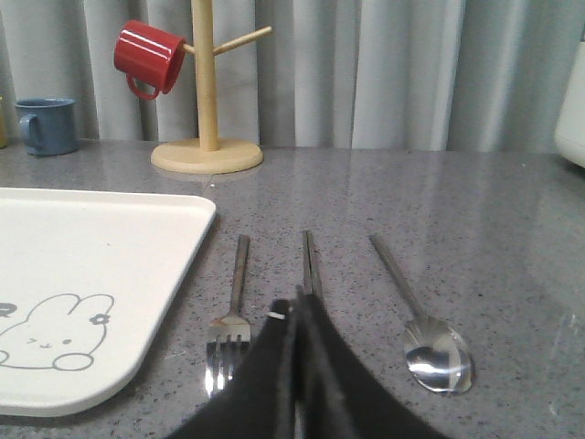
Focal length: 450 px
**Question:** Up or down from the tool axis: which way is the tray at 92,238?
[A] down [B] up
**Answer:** A

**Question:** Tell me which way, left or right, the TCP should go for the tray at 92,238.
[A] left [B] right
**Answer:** A

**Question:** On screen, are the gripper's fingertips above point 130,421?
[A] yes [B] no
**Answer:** A

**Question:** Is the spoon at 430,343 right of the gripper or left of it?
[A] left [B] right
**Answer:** B

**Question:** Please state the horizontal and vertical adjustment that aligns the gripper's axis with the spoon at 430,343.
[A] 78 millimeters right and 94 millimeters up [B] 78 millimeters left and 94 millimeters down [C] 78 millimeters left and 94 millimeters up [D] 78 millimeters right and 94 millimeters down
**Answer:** D

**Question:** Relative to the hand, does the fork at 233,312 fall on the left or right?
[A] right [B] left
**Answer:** B

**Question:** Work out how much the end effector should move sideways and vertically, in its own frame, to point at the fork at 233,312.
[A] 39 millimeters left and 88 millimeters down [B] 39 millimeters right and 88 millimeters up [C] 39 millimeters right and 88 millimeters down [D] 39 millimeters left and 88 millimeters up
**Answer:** A

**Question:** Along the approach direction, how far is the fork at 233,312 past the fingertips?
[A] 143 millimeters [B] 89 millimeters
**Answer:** A

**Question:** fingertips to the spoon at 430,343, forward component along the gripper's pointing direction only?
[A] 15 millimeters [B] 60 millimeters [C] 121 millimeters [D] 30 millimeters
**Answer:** C

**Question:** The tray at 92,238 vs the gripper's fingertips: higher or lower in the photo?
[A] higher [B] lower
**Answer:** A

